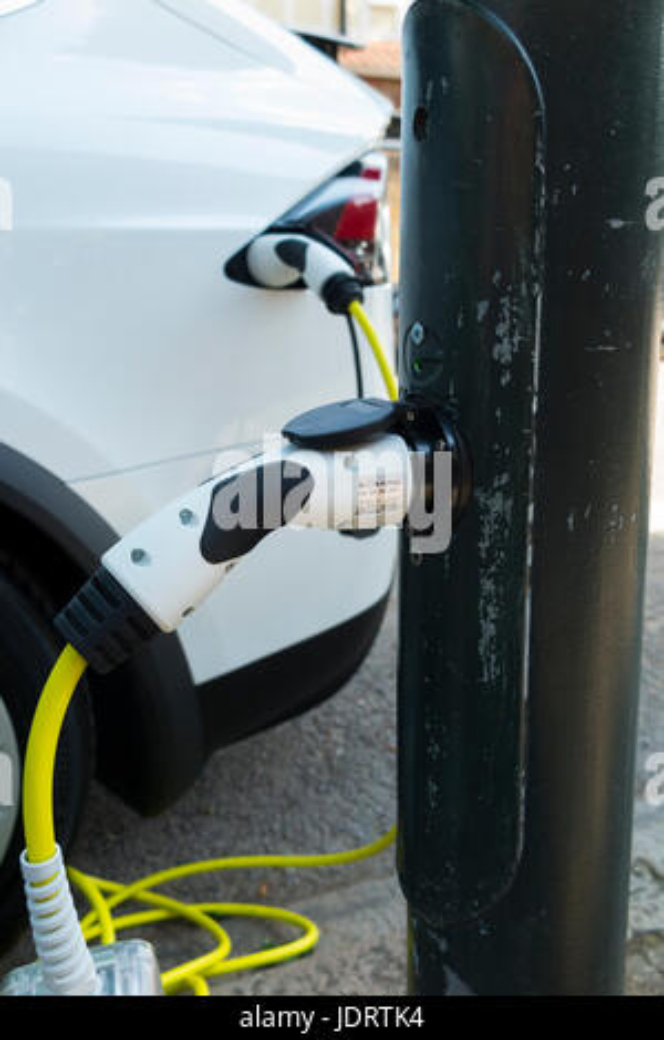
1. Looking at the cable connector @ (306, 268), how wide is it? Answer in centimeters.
6.1 cm.
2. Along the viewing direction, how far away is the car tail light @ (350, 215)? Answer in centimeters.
203.9 cm.
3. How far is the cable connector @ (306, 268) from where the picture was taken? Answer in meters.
1.855 m.
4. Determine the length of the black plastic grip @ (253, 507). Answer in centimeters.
9.5 cm.
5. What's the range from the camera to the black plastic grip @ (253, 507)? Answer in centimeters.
114.1 cm.
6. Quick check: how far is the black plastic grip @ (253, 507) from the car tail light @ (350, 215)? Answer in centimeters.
97.9 cm.
